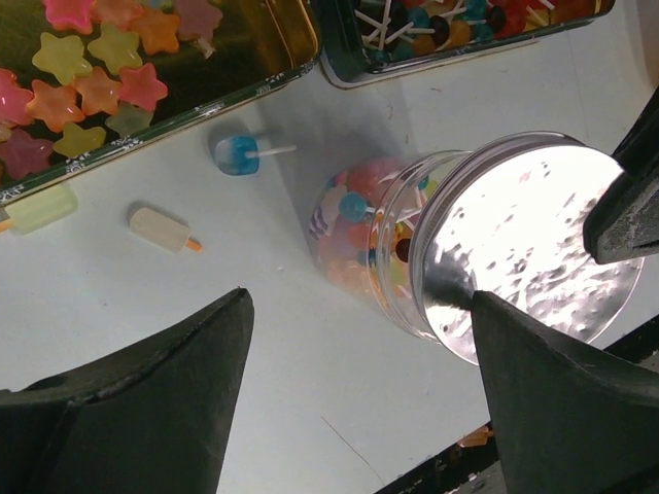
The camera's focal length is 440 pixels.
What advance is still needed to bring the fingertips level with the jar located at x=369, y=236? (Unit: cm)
5
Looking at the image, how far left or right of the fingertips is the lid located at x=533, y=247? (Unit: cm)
6 to the right
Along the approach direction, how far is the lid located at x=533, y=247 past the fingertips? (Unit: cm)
1
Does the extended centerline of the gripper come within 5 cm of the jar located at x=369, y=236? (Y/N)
Y.
